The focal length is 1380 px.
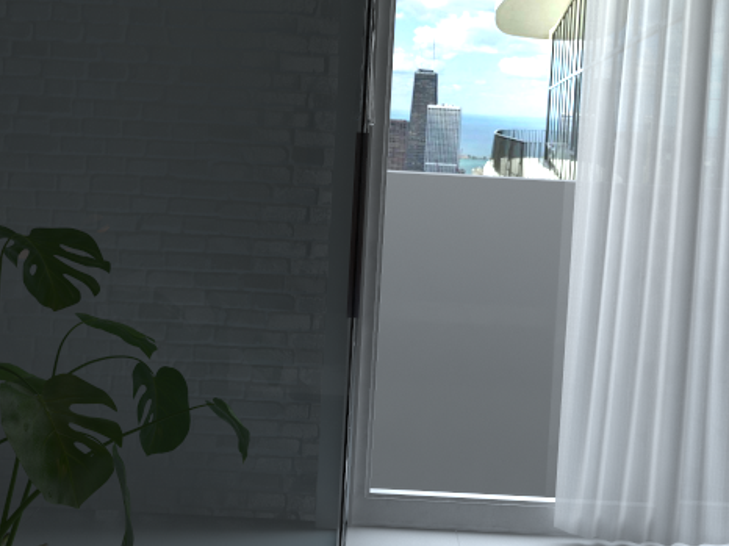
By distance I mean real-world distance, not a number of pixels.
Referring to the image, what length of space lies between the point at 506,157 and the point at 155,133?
5.13ft

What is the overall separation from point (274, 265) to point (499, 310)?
1.43 m

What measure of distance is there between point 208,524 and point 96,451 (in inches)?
42.0

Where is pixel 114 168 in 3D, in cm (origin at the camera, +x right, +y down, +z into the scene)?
(-58, -24, 322)

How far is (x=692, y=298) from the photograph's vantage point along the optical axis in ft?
14.3

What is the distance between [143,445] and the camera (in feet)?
9.81

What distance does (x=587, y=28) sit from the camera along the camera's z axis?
4.30 m

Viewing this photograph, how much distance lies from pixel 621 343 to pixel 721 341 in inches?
12.4

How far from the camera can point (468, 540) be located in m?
4.41

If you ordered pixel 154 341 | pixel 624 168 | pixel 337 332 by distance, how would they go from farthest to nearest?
pixel 624 168
pixel 337 332
pixel 154 341

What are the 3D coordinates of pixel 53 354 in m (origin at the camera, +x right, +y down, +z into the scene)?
(-0.73, 0.19, 3.26)

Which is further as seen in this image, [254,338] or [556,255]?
[556,255]

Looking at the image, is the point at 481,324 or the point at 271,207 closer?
the point at 271,207

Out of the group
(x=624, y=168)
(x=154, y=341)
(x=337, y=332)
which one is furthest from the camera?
(x=624, y=168)

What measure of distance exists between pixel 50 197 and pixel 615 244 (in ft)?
6.23

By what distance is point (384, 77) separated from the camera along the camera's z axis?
4382mm

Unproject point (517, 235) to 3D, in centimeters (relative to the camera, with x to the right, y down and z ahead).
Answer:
(50, -12, 448)

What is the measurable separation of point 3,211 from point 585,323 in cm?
195

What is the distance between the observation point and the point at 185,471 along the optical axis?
3.29 metres

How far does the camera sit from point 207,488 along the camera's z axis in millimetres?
3290

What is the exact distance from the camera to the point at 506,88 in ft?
14.6

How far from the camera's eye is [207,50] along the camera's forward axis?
3.19m
